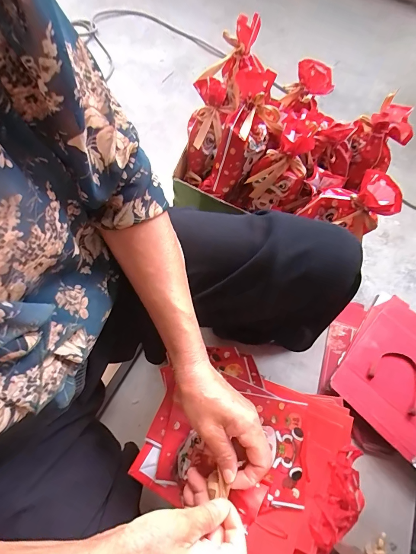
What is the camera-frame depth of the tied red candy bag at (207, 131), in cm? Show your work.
Opposite edges: (214, 77), (195, 186)
True size parallel to the image plane ≈ 21.2 cm
Apparent size = √((214 - 195)² + (186 - 77)²) = 111 px
Focal length ≈ 300 px
Depth = focal length · true size / apparent size = 300 · 21.2 / 111 = 57.3 cm
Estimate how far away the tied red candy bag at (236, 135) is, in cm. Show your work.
Opposite edges: (269, 69), (226, 201)
True size parallel to the image plane ≈ 24.8 cm
Apparent size = √((269 - 226)² + (201 - 69)²) = 139 px
Depth = focal length · true size / apparent size = 300 · 24.8 / 139 = 53.5 cm
